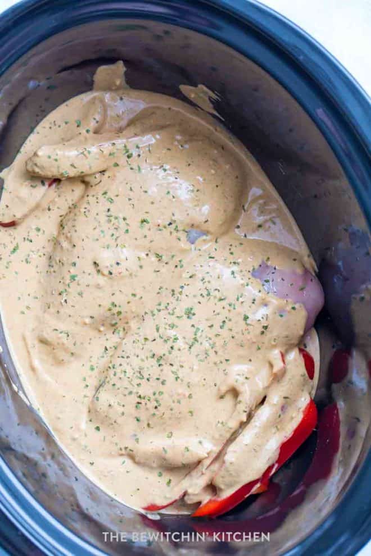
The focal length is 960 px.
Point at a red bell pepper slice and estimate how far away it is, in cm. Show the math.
Position in the image: (263, 481)
Opposite edges: (192, 516), (316, 418)
Span in the image = √((316 − 192)² + (516 − 418)²) = 158 px
Actual span ≈ 8.5 cm
Depth = focal length × actual span / span in the image = 960 × 8.5 / 158 = 51.6 cm
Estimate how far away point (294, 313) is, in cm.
51.4
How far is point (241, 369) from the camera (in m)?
0.516
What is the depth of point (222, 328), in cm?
51.5
